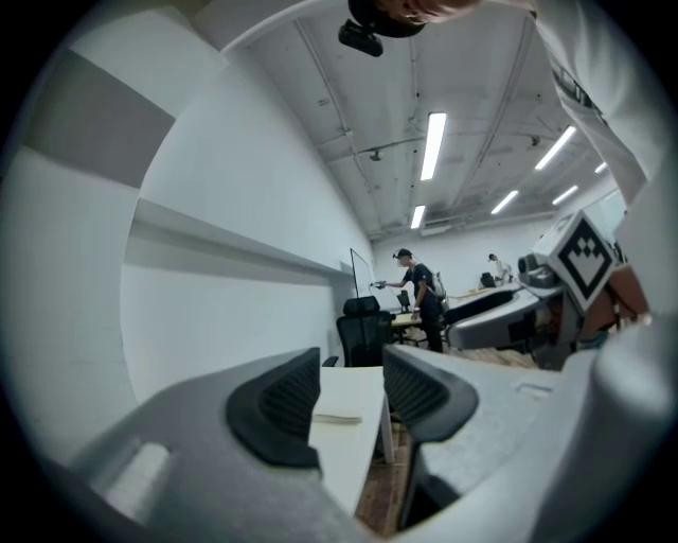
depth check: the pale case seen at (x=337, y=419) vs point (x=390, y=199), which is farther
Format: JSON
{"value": "point (x=390, y=199)"}
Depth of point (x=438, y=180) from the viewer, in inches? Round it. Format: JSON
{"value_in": 112}
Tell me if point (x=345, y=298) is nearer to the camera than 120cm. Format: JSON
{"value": false}
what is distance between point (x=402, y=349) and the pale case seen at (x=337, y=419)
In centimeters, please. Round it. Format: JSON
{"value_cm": 57}
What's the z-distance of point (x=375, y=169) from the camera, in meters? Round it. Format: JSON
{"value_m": 2.42}
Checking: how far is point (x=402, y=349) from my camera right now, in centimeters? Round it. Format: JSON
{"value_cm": 9}
